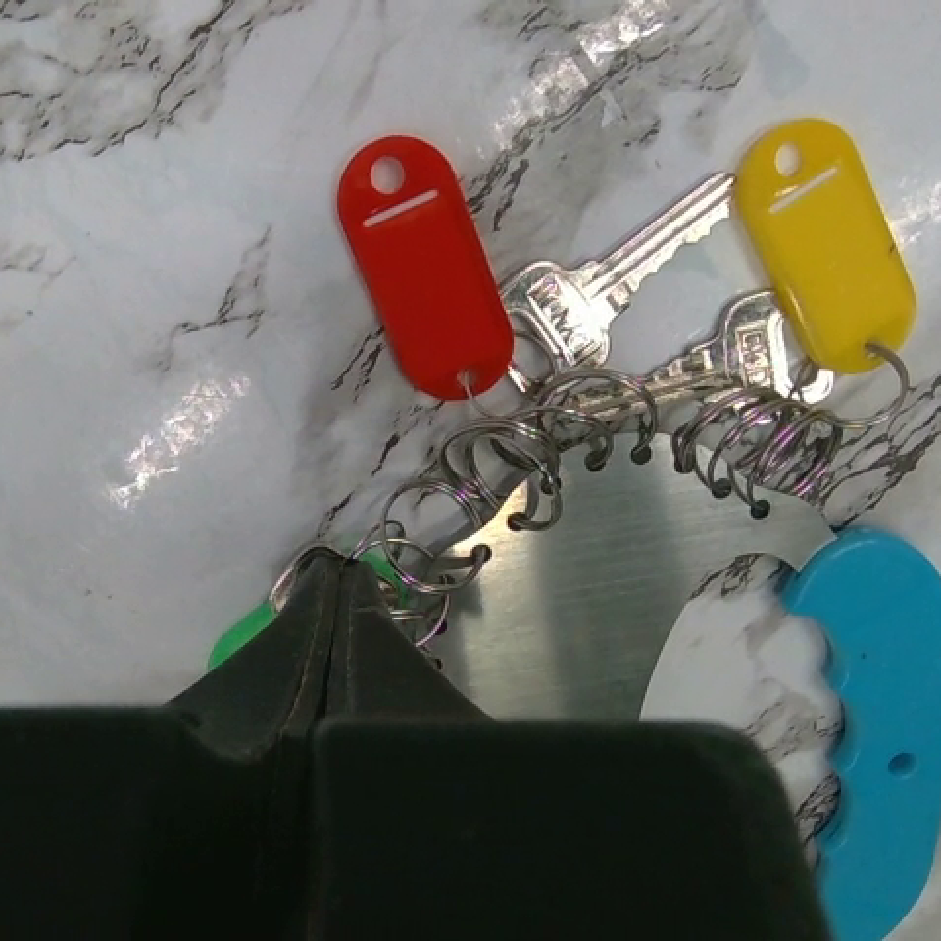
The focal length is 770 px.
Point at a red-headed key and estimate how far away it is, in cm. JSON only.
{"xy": [406, 224], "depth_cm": 13.8}
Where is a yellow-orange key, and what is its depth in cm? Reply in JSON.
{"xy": [808, 206], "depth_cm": 13.9}
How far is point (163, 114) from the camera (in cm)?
13.5
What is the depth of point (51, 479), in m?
0.156
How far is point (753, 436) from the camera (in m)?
0.154
